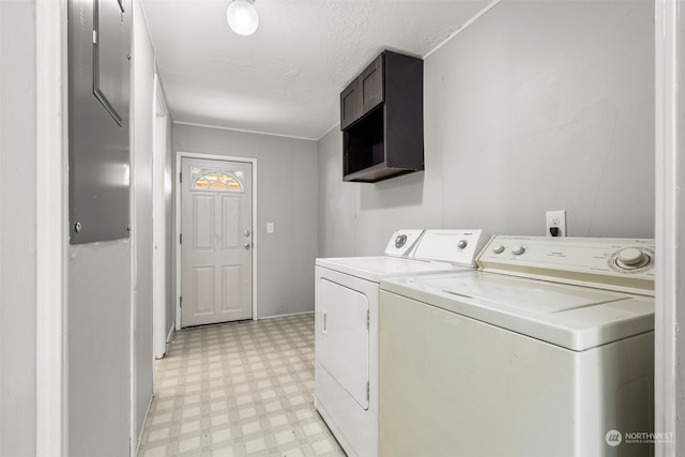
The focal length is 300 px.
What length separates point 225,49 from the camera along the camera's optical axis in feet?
6.46

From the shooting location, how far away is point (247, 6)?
1430 mm

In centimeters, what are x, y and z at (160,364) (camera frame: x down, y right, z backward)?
(111, -149, -247)

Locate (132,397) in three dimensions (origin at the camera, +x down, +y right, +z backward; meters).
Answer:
(0.76, -0.94, -1.36)

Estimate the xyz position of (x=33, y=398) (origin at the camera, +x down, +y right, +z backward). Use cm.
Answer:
(31, -56, -55)

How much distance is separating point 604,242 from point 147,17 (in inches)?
94.4

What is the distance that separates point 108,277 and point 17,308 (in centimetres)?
54

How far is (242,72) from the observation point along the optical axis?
226 cm

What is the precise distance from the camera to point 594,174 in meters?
1.17

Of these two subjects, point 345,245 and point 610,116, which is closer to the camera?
point 610,116

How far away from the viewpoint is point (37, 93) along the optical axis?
544 mm

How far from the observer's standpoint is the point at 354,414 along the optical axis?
139 centimetres

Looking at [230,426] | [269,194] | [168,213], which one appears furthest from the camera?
[269,194]

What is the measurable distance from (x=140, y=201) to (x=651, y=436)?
1999 mm

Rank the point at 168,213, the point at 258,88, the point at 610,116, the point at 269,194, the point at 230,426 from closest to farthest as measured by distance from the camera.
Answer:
the point at 610,116 < the point at 230,426 < the point at 258,88 < the point at 168,213 < the point at 269,194

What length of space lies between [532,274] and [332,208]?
2597 millimetres

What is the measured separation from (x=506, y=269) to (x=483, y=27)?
1.29m

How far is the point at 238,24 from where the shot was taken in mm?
1457

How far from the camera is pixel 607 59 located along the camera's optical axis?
1.13 meters

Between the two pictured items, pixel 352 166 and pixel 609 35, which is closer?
pixel 609 35

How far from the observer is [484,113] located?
1609 mm

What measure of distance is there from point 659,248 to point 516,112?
3.86 feet

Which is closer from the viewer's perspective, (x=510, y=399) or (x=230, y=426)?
(x=510, y=399)
